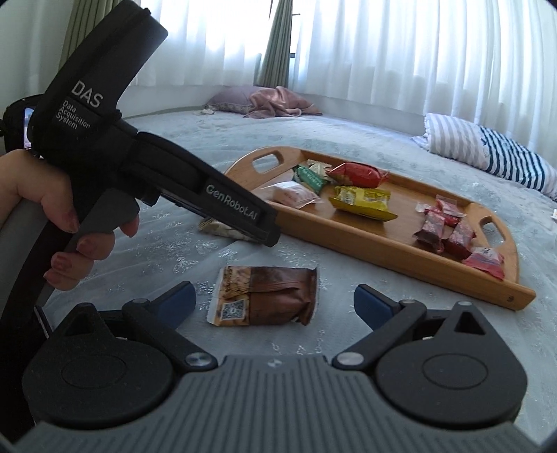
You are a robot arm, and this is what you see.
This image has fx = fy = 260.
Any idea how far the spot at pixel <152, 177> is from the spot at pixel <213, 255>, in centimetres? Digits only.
10.7
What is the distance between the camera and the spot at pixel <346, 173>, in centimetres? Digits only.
33.7
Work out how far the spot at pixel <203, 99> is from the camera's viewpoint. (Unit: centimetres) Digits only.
130.6
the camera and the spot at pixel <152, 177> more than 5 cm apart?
Yes.
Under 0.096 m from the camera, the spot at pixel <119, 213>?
No.
